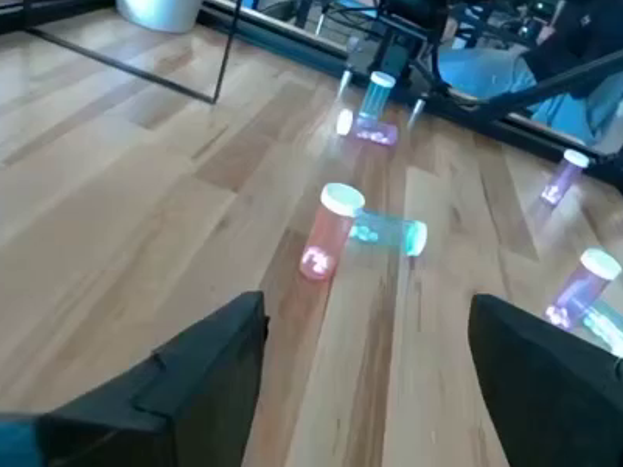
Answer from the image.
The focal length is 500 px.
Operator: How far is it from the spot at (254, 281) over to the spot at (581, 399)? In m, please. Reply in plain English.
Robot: Estimated: 0.26 metres.
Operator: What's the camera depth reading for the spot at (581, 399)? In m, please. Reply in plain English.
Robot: 0.07 metres, roughly.
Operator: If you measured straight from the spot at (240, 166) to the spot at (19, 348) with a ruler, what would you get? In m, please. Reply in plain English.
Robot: Roughly 0.23 metres.
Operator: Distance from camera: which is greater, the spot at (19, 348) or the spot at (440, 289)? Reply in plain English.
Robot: the spot at (440, 289)
